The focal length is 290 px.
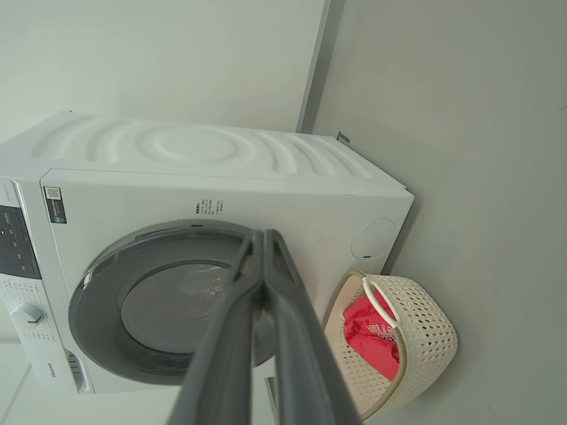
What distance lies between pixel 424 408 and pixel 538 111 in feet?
1.721

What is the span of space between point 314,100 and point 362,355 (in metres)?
0.881

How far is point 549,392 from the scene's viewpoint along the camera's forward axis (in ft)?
1.188

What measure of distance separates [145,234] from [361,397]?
525 millimetres

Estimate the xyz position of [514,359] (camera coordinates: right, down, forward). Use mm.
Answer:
(325, 207, 411)

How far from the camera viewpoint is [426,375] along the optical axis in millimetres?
467

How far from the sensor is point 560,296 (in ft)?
1.236

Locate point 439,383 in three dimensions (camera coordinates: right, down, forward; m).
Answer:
(0.281, 0.308, 0.519)

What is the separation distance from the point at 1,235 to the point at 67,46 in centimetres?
67.3

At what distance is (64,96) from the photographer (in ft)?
2.771

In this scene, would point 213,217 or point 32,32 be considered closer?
point 213,217

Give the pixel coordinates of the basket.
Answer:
(425, 349)

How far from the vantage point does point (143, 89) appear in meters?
0.893

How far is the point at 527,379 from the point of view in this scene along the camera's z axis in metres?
0.390

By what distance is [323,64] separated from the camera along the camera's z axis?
1.061m

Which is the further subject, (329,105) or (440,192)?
(329,105)

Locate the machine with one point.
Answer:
(289, 194)

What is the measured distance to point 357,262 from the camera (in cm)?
60.3
